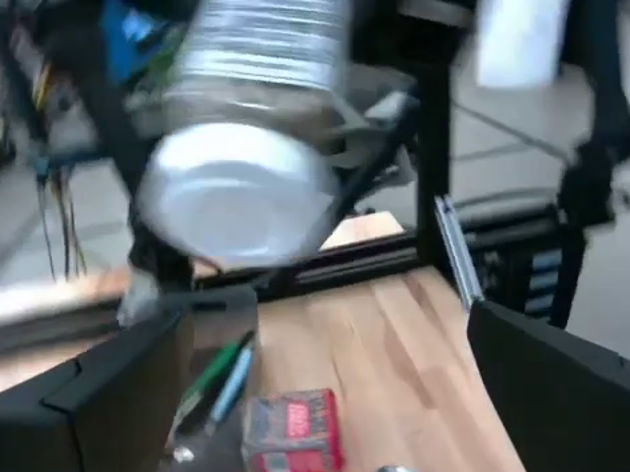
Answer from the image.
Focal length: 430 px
### how far left right up down to get on the white lid at pixel <240, 186>
Measure in cm.
left: 2.3 cm, up: 3.3 cm

